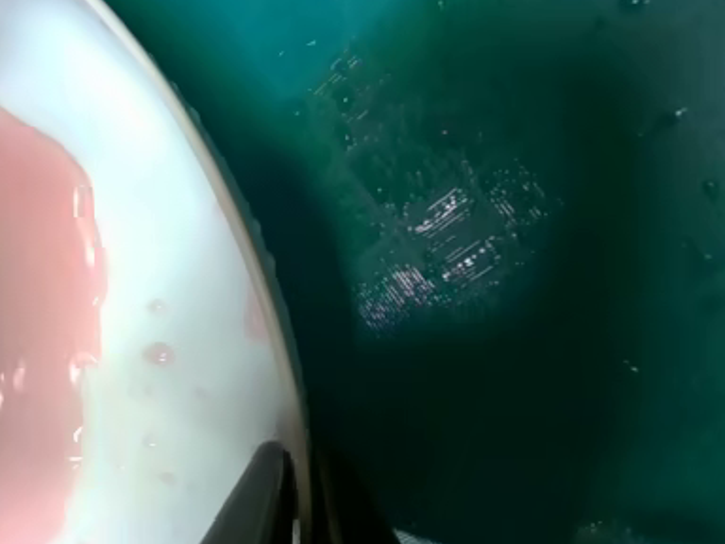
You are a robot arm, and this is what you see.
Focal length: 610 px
Q1. Tell me which of the surface at x=140, y=537 and the surface at x=659, y=214 sits nearer to the lens. Use a full sentence.
A1. Of the surface at x=659, y=214 and the surface at x=140, y=537, the one nearer the lens is the surface at x=659, y=214.

Q2. What's the depth to the surface at x=221, y=446? Use a full sentence.
A2. The camera depth at the surface at x=221, y=446 is 103mm.

Q3. Work out how far the surface at x=102, y=505 is from the camera's viewpoint. Use a full sentence.
A3. From the viewpoint of this photo, the surface at x=102, y=505 is 111mm away.

Q4. Please report the distance between the lens and the surface at x=374, y=448. Use a full sentence.
A4. From the viewpoint of this photo, the surface at x=374, y=448 is 100mm away.

Q5. What's the camera's distance to the surface at x=669, y=386? Use a full sentence.
A5. Measured from the camera, the surface at x=669, y=386 is 87mm away.

Q6. Say how far the surface at x=669, y=386 is from the surface at x=659, y=214. Use a full sentence.
A6. As the crow flies, the surface at x=669, y=386 to the surface at x=659, y=214 is 23mm.

